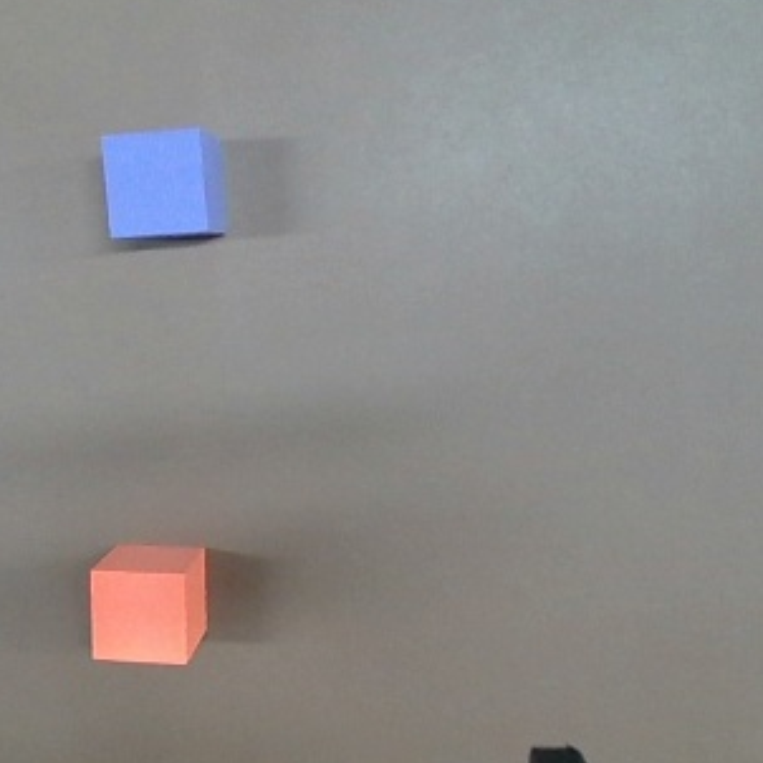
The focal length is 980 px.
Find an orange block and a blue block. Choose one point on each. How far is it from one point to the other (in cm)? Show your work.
Orange block: pixel (145, 584), depth: about 61.7 cm
Blue block: pixel (162, 178), depth: about 57.6 cm
Offset across the image: about 24.8 cm
Depth offset = 61.7 - 57.6 = 4.1 cm
Straight-line distance = sqrt(offset across the image^2 + depth offset^2) = sqrt(24.8^2 + 4.1^2) = 25.1 cm
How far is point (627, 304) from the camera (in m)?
0.611
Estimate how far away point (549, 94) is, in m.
0.597
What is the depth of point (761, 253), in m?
0.597
